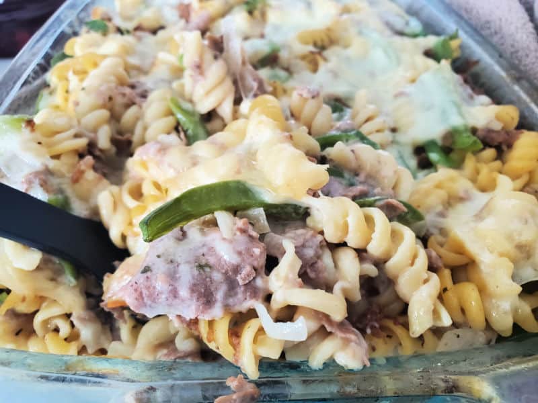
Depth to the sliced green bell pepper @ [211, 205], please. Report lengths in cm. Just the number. 22.2
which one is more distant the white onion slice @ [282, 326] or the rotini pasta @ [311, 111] rotini pasta
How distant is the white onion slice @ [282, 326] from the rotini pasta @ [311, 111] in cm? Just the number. 10.0
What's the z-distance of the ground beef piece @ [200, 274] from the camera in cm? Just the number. 21.5
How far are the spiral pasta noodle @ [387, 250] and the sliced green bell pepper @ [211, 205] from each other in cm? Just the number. 5.5
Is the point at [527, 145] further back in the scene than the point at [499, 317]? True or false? True.
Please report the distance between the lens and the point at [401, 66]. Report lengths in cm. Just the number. 33.5
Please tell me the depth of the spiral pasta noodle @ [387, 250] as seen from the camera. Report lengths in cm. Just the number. 23.5
